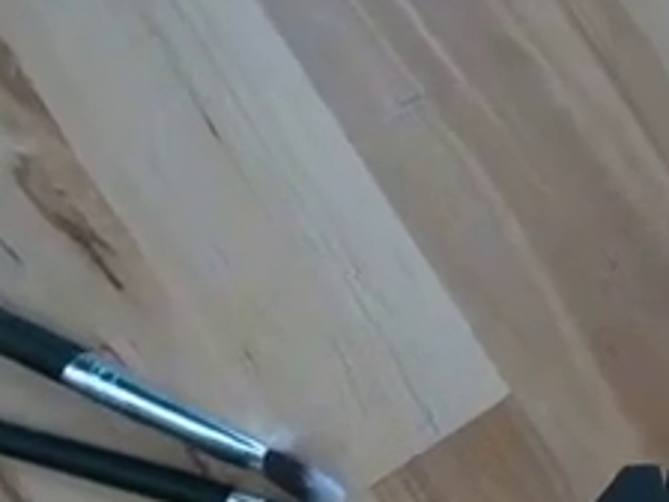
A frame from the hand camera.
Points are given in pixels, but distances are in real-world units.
Straight-line distance, point (607, 309) to point (557, 494): three centimetres.
The depth of point (446, 288) is seventeen centimetres.
The direct distance between point (446, 288) and point (365, 339) works out to two centimetres.
Point (574, 22) sits seventeen centimetres from the camera.
Relative to the camera, point (557, 494) sits at a depth of seventeen centimetres.
The straight-line distance between point (524, 64) and point (574, 22) is one centimetre.
The camera's distance to point (491, 455) comes out to seventeen centimetres.
The z-distance from the camera to point (607, 309) is sixteen centimetres.
